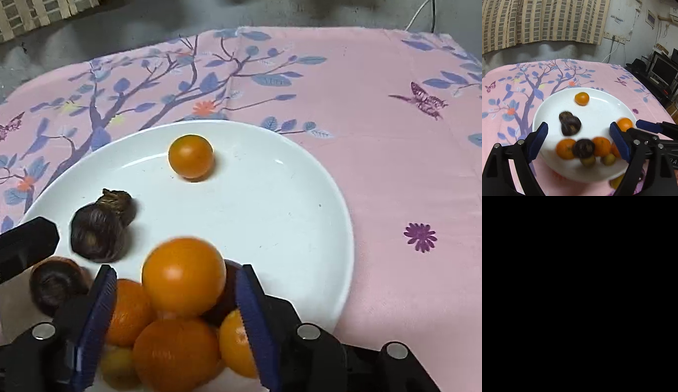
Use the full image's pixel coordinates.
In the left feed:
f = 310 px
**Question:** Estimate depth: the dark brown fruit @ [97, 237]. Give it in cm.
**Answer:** around 21cm

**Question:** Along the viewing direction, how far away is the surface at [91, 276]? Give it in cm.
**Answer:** around 21cm

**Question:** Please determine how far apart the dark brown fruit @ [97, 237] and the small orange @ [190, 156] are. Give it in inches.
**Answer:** around 4in

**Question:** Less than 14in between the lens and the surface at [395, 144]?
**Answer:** yes

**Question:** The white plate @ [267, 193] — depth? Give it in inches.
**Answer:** around 10in

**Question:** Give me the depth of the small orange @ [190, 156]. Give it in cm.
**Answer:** around 25cm

